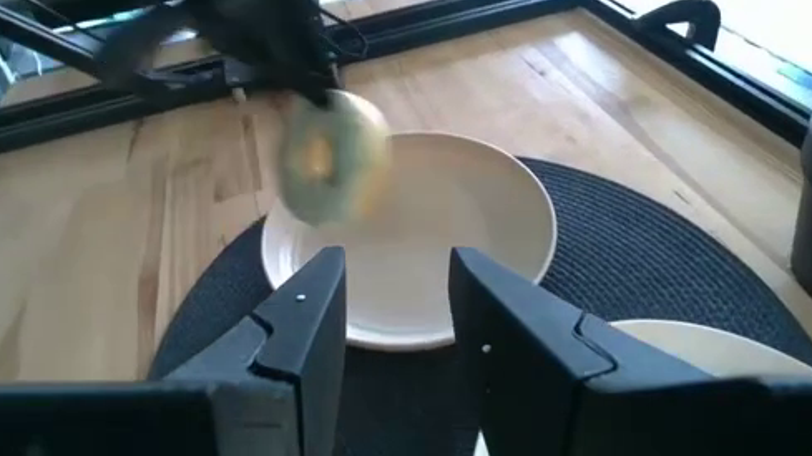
Given the white plate at pixel (x=465, y=199), is the yellow donut left or right of it in the image?
left
Is the yellow donut narrow enough to fit between fingers with a 1 in opening?
nope
